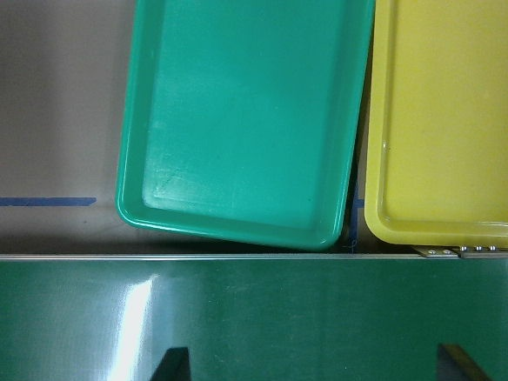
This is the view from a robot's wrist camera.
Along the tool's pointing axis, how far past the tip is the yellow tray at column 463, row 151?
Approx. 0.305 metres.
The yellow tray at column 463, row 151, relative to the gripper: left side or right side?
Right.
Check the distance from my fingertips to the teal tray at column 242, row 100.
Approx. 0.352 metres.
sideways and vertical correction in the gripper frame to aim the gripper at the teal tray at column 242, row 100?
Left by 0.056 metres, up by 0.146 metres.
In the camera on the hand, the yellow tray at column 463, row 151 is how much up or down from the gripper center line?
Up by 0.089 metres.
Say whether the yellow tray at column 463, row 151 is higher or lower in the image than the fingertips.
Higher.
